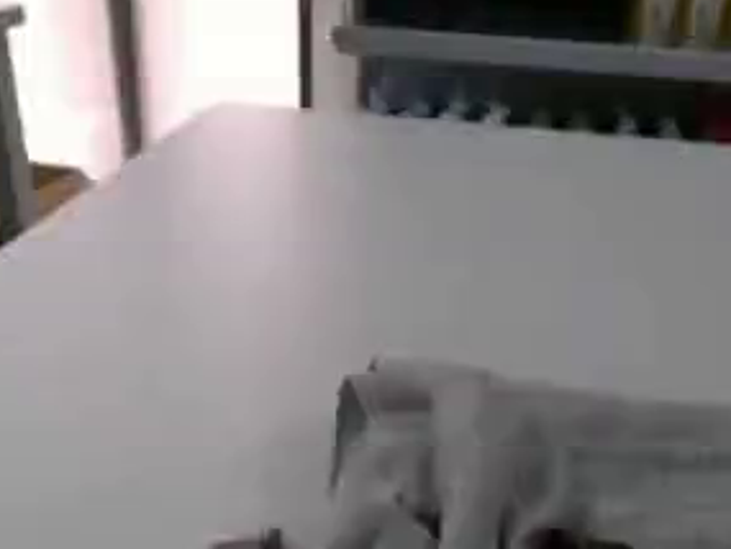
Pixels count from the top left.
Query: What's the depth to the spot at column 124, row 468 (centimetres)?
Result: 26 cm
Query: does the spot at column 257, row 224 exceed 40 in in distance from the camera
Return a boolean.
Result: false
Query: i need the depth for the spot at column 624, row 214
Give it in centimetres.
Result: 48 cm
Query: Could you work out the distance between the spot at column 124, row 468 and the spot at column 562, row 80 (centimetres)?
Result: 140 cm
